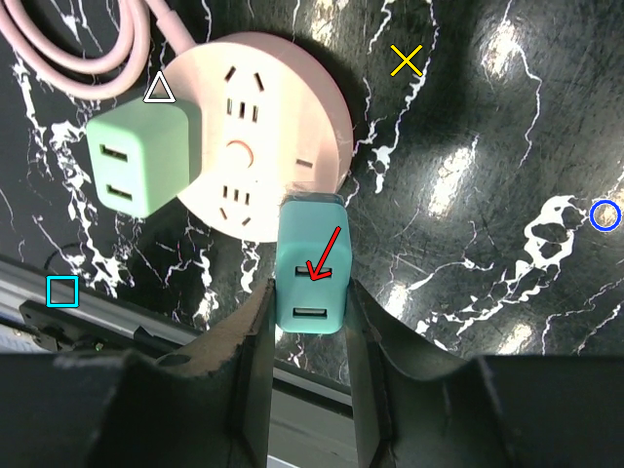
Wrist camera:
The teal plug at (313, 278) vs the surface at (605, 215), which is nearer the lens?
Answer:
The teal plug at (313, 278).
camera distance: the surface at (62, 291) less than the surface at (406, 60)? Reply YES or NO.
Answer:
NO.
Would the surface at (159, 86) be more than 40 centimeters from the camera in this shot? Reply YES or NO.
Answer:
NO.
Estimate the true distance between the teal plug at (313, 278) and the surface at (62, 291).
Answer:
33.7 centimeters.
